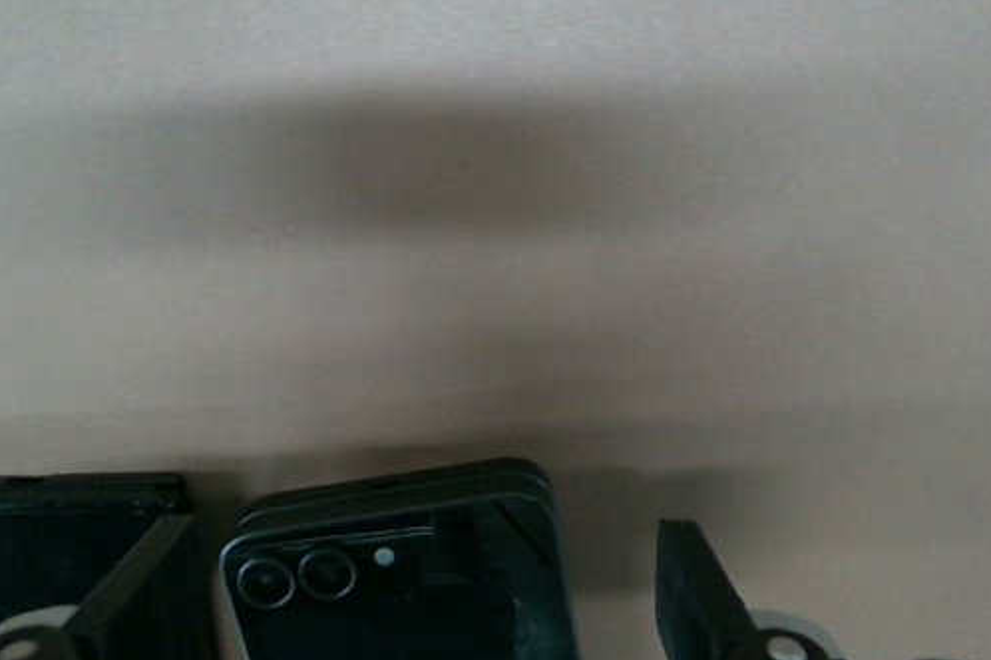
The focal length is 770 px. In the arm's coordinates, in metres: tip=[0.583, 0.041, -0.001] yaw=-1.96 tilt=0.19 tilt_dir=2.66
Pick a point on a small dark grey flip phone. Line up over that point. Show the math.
Small dark grey flip phone: at (404, 605)
Going straight down, the gripper lands at: (431, 536)
Gap right in the image ≈ -0.005 m
Gap up in the image ≈ -0.011 m
Image right, in the arm's axes = (cos(yaw), sin(yaw)) = (cos(-1.96), sin(-1.96)) = (-0.379, -0.925)
Image up, in the arm's axes = (-sin(yaw), cos(yaw)) = (0.925, -0.379)
Move = gap right · image right + gap up · image up = -0.005 · (-0.379, -0.925) + (-0.011) · (0.925, -0.379) = (-0.008, 0.009) m
Goal = tip + move = (0.583, 0.041) + (-0.008, 0.009) = (0.575, 0.050) m
Length of the move = √((-0.008)² + 0.009²) = 0.012 m
Lined up to begin with (within 0.02 m)? 0.012 < 0.02, so yes
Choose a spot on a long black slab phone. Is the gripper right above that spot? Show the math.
Long black slab phone: at (26, 575)
Going straight down, the gripper lands at: (431, 536)
Gap right in the image ≈ -0.089 m
Gap up in the image ≈ -0.008 m
Image right, in the arm's axes = (cos(yaw), sin(yaw)) = (cos(-1.96), sin(-1.96)) = (-0.379, -0.925)
Image up, in the arm's axes = (-sin(yaw), cos(yaw)) = (0.925, -0.379)
Move = gap right · image right + gap up · image up = -0.089 · (-0.379, -0.925) + (-0.008) · (0.925, -0.379) = (0.026, 0.085) m
Goal = tip + move = (0.583, 0.041) + (0.026, 0.085) = (0.609, 0.126) m
Length of the move = √(0.026² + 0.085²) = 0.089 m
Lined up (within 0.02 m)? 0.089 ≥ 0.02, so no
